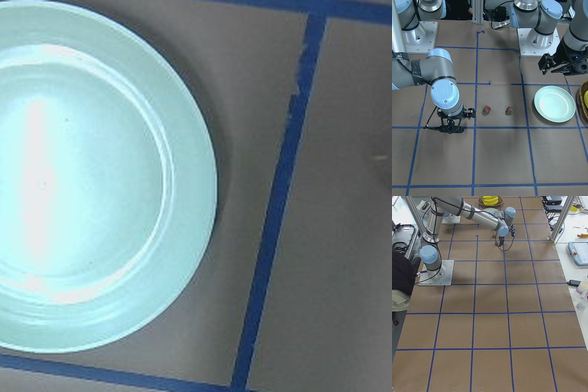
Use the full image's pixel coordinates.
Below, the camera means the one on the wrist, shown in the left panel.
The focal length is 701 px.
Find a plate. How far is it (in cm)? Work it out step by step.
Pixel: (39, 174)
Edge pixels: (39, 0), (39, 352)
Apparent size = 352 - 0 = 352 px
Actual size ~ 19.5 cm
Distance from the camera = focal length * actual size / apparent size = 701 * 19.5 / 352 = 38.8 cm
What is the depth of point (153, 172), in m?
0.39
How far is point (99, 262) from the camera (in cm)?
41.3
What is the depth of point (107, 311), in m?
0.42
